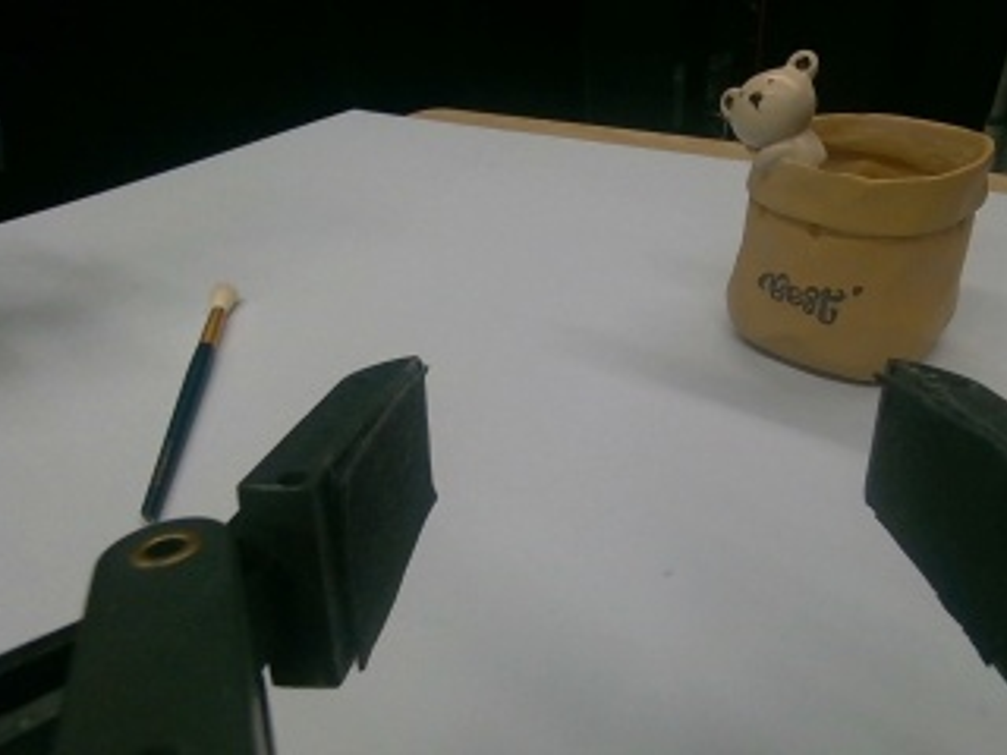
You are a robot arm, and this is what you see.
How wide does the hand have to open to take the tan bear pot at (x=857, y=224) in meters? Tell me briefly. My estimate is 0.073 m.
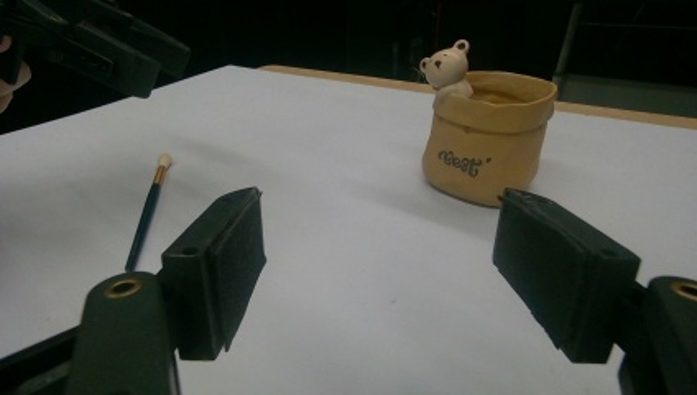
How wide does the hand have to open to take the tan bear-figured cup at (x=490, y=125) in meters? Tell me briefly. My estimate is 0.074 m.
